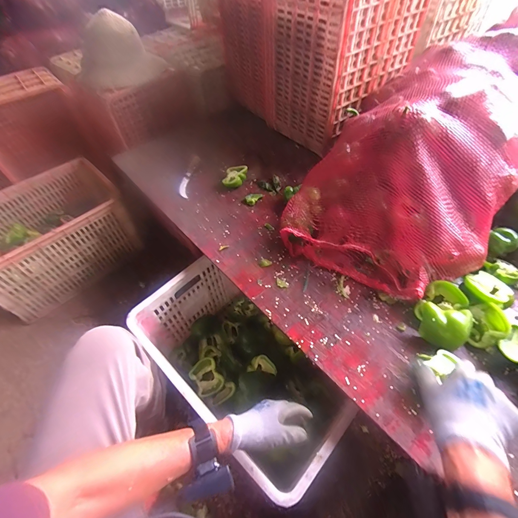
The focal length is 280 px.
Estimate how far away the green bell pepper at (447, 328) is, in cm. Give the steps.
Edges: (415, 313), (473, 325)
True span ≈ 10.6 cm
Span in the image = √((473 - 415)² + (325 - 313)²) = 59 px
Depth = focal length × true span / span in the image = 280 × 10.6 / 59 = 50.3 cm
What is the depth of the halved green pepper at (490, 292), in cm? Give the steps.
Edges: (462, 281), (514, 297)
True span ≈ 10.6 cm
Span in the image = √((514 - 462)² + (297 - 281)²) = 54 px
Depth = focal length × true span / span in the image = 280 × 10.6 / 54 = 55.0 cm
